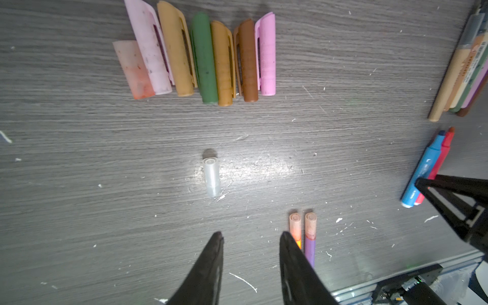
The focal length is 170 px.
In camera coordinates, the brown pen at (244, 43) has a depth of 13.4 centimetres.
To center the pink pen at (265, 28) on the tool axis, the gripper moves 1.4 centimetres to the right and 10.5 centimetres up.
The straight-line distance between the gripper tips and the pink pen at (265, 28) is 14.2 centimetres.
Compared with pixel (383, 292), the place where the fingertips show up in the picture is higher.
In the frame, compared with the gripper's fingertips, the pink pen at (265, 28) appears higher.
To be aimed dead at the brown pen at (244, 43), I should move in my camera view up.
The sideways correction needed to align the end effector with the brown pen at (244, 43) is 0.2 centimetres to the left.
